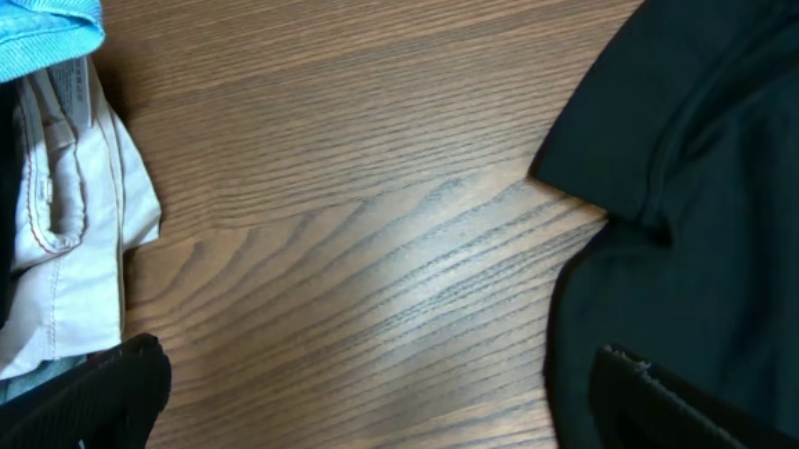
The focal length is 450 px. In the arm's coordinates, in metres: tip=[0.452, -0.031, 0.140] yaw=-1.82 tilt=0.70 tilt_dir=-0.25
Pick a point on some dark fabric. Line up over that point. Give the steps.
Dark fabric: pixel (683, 142)
Spot straight below the gripper: (375, 331)
Offset right in the picture: about 0.175 m
Offset up in the picture: about 0.106 m
Picture right, in the arm's axes = (cos(yaw), sin(yaw)) = (cos(-1.82), sin(-1.82)) = (-0.247, -0.969)
Picture up, in the arm's axes = (-sin(yaw), cos(yaw)) = (0.969, -0.247)
Move = offset right * picture right + offset up * picture up = 0.175 * (-0.247, -0.969) + 0.106 * (0.969, -0.247) = (0.059, -0.196) m
Target = tip + move = (0.452, -0.031) + (0.059, -0.196) = (0.511, -0.227) m
Distance to move = sqrt(0.059^2 + (-0.196)^2) = 0.205 m
Already lined up (within 0.02 m)? 0.205 >= 0.02, so no
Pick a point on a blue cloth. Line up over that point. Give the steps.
Blue cloth: pixel (15, 13)
Spot straight below the gripper: (375, 331)
Offset right in the picture: about -0.145 m
Offset up in the picture: about 0.123 m
Picture right, in the arm's axes = (cos(yaw), sin(yaw)) = (cos(-1.82), sin(-1.82)) = (-0.247, -0.969)
Picture up, in the arm's axes = (-sin(yaw), cos(yaw)) = (0.969, -0.247)
Move = offset right * picture right + offset up * picture up = -0.145 * (-0.247, -0.969) + 0.123 * (0.969, -0.247) = (0.155, 0.110) m
Target = tip + move = (0.452, -0.031) + (0.155, 0.110) = (0.607, 0.079) m
Distance to move = sqrt(0.155^2 + 0.110^2) = 0.190 m
Already lined up (within 0.02 m)? 0.190 >= 0.02, so no
